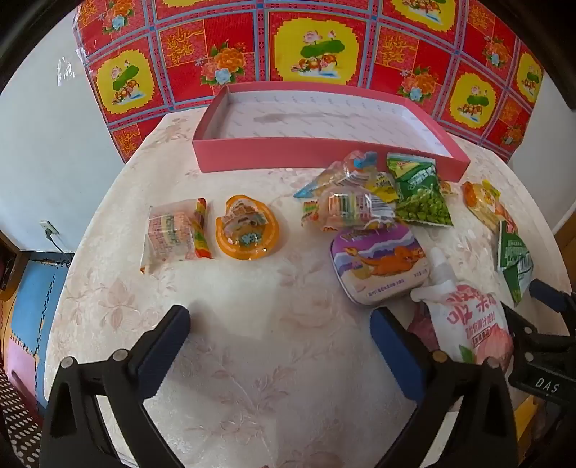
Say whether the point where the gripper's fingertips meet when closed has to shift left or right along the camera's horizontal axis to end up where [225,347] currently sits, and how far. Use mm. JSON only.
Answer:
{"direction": "left", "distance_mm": 27}

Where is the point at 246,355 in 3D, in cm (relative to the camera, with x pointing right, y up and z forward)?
(-1.7, -5.6, 10.1)

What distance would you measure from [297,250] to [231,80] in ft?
0.892

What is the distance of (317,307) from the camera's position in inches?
4.54

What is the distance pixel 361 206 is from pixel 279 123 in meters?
0.166

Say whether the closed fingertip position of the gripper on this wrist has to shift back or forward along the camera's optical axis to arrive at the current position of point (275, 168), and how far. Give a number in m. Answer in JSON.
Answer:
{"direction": "forward", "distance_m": 0.048}

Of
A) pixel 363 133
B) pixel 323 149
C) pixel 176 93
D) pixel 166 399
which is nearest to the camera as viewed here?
pixel 166 399

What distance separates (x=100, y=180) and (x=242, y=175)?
1.517 feet

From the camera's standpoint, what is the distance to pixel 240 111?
24.4cm

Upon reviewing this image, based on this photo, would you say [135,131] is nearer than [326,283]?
No

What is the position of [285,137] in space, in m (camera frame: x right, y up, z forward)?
(0.005, 0.081, 0.152)

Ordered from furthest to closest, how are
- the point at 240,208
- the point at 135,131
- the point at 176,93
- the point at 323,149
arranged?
the point at 135,131
the point at 176,93
the point at 323,149
the point at 240,208

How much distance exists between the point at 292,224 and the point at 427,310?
9.9 centimetres

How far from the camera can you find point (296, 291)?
120mm

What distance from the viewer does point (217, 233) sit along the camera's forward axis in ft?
0.419

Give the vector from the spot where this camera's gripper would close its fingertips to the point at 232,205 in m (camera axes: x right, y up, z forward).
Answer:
(-0.030, 0.060, 0.007)

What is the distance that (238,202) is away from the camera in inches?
5.37

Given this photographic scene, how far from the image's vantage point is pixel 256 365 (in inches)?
3.89

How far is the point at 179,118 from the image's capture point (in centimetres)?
24.8

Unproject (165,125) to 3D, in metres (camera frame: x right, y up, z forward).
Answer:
(-0.155, 0.162, 0.238)

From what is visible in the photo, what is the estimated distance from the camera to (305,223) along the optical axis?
146 mm

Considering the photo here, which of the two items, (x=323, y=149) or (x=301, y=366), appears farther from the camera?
(x=323, y=149)

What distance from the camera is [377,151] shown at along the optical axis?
156 millimetres

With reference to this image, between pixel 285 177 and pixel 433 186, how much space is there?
117 millimetres

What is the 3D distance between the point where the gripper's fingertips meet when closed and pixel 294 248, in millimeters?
35

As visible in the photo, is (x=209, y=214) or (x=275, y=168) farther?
(x=275, y=168)

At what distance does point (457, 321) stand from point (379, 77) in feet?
1.071
